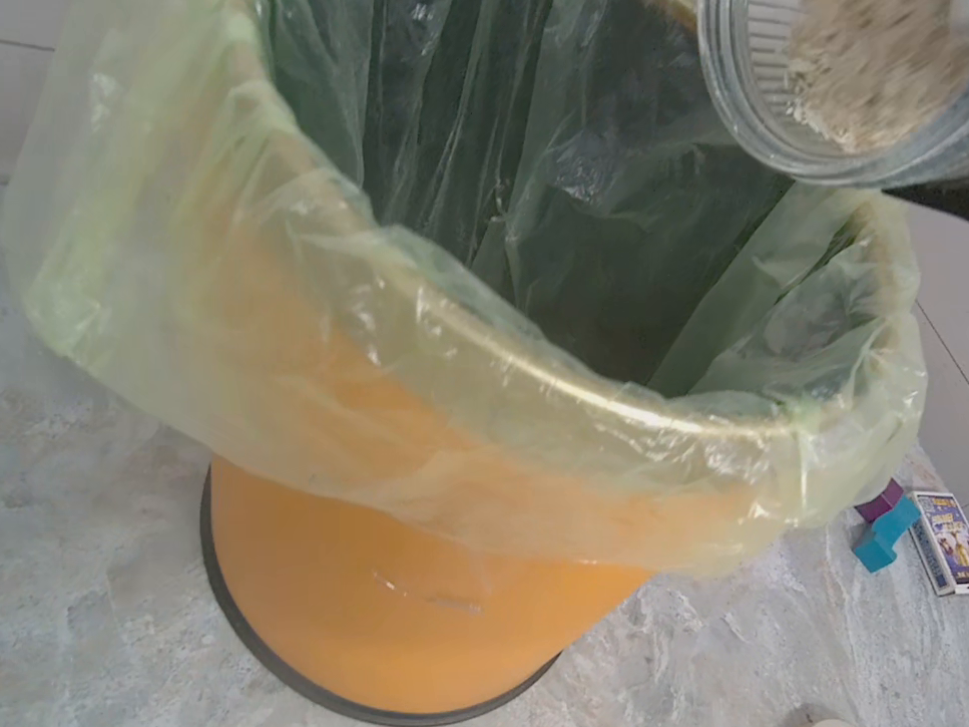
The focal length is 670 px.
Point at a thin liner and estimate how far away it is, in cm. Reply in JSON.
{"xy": [133, 178], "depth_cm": 16.0}
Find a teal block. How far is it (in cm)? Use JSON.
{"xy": [885, 534], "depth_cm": 56.6}
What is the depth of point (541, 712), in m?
0.383
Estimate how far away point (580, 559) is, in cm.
19.6
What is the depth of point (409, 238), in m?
0.142
